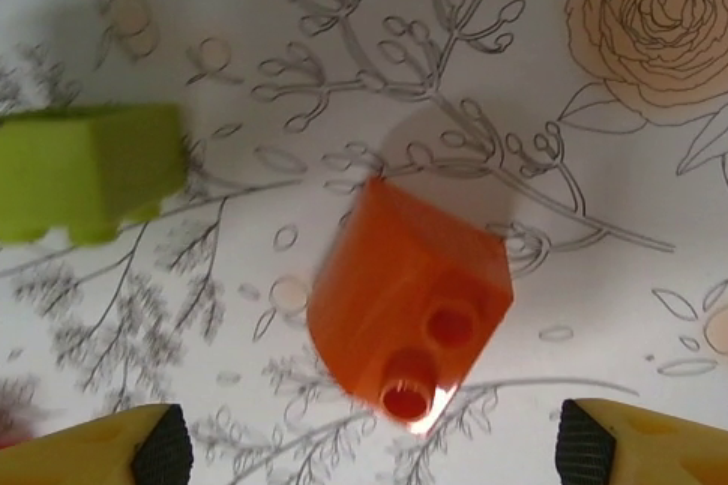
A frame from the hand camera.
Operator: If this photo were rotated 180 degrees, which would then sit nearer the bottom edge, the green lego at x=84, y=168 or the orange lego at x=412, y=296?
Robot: The green lego.
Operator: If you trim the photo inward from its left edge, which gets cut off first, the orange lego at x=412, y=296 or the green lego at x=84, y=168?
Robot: The green lego.
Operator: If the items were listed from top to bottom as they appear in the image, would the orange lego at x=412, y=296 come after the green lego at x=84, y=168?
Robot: Yes.
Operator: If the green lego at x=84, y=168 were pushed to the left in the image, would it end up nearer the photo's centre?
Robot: No.
